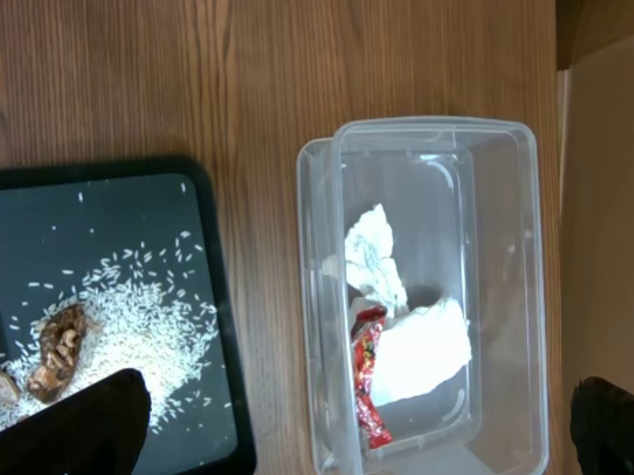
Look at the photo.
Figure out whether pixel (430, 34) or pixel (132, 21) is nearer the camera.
pixel (132, 21)
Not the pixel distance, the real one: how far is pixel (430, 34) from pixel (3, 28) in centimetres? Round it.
36 centimeters
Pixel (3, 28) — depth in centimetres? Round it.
34 centimeters
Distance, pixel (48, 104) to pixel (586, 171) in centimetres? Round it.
56 centimeters
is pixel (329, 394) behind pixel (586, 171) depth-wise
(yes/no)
no
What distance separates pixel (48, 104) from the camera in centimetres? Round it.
35 centimeters
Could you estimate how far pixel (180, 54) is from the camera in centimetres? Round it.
38 centimeters
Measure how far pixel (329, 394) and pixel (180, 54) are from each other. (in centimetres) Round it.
32 centimeters
